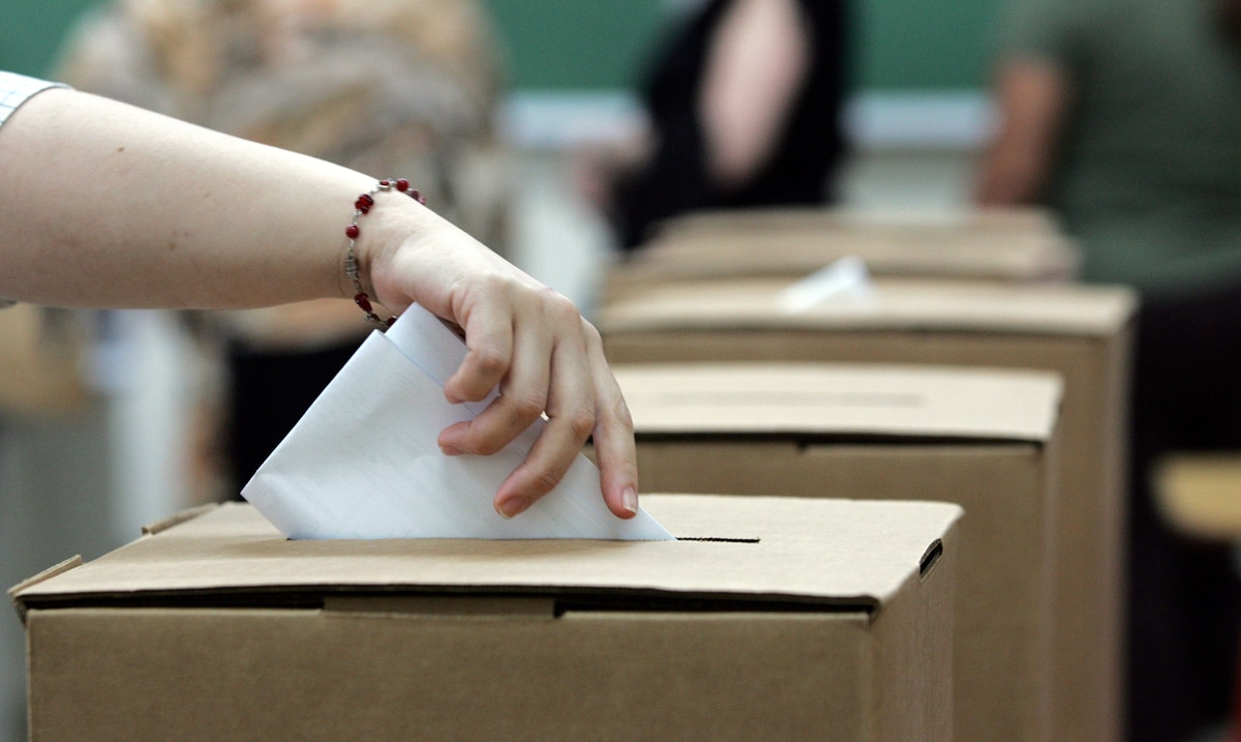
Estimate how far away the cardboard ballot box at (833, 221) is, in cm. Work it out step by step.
Edge pixels: (662, 224), (1055, 219)
True size ≈ 29.0 cm
Size in pixels = √((1055 − 662)² + (224 − 219)²) = 393 px
Focal length ≈ 5500 px
Depth = focal length × true size / size in pixels = 5500 × 29.0 / 393 = 405.9 cm
